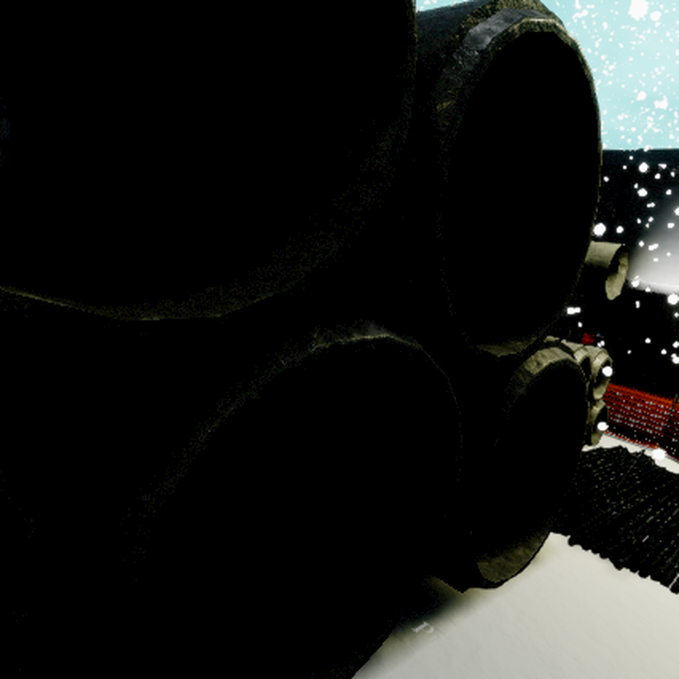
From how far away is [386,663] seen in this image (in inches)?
110

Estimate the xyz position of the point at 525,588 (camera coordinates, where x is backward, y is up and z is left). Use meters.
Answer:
(-3.76, -1.95, -1.47)

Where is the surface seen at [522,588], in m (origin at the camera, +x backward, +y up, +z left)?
(-3.76, -1.95, -1.44)

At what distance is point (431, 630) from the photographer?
3117 mm

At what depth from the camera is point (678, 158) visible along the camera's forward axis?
20.6 m

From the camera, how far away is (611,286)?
31.4 ft

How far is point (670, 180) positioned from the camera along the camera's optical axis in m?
21.6

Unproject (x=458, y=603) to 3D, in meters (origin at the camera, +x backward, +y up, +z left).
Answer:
(-3.47, -1.87, -0.86)

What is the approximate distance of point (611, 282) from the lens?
31.6ft

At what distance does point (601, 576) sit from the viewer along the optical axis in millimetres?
4154

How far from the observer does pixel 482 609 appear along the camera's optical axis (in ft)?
11.2

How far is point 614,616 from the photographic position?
355cm
